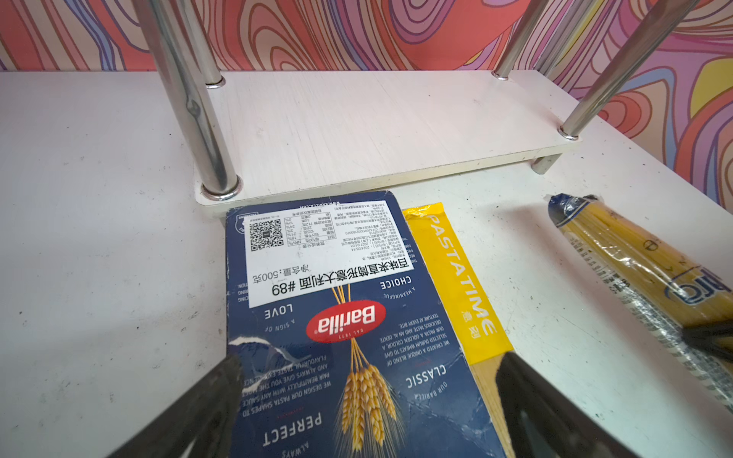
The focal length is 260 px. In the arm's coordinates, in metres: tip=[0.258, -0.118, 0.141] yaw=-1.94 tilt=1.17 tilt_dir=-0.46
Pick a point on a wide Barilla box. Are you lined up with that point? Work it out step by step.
Wide Barilla box: pixel (349, 316)
Spot straight below the gripper: (347, 396)
Error right in the image ≈ -0.002 m
Error up in the image ≈ 0.040 m
Image right, in the arm's axes = (cos(yaw), sin(yaw)) = (cos(-1.94), sin(-1.94)) = (-0.361, -0.933)
Image up, in the arm's axes = (-sin(yaw), cos(yaw)) = (0.933, -0.361)
Move = error right × image right + error up × image up = -0.002 × (-0.361, -0.933) + 0.040 × (0.933, -0.361) = (0.038, -0.013) m
Goal = tip + move = (0.258, -0.118) + (0.038, -0.013) = (0.296, -0.131) m
Distance to move = √(0.038² + (-0.013)²) = 0.040 m
Lined up (within 0.02 m)? 0.040 ≥ 0.02, so no
